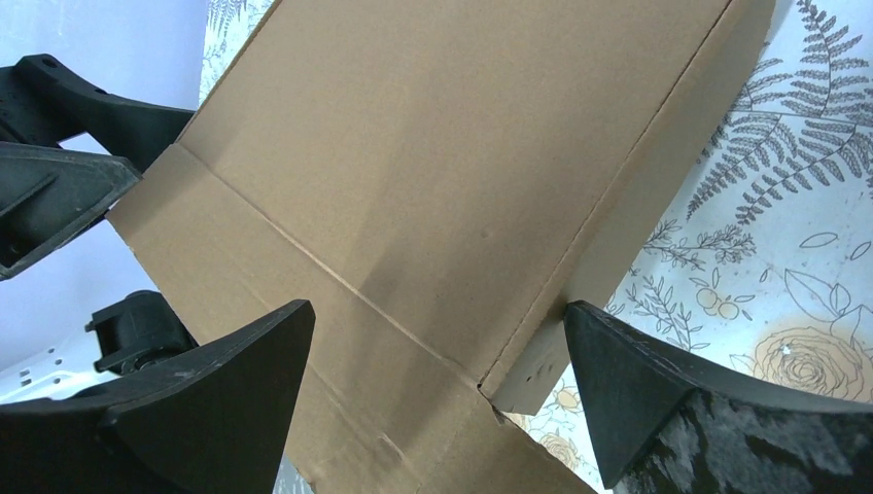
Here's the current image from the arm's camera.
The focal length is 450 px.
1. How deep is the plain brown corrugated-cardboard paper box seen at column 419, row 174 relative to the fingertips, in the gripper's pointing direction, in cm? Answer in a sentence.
Only counting the approach direction, the plain brown corrugated-cardboard paper box is forward of the fingertip plane by 5.6 centimetres.
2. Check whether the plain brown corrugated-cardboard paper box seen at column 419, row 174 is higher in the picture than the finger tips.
Yes.
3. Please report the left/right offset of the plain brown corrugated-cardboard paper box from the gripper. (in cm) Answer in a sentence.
Seen from the wrist camera, the plain brown corrugated-cardboard paper box is offset from the fingertips by 0.8 centimetres left.
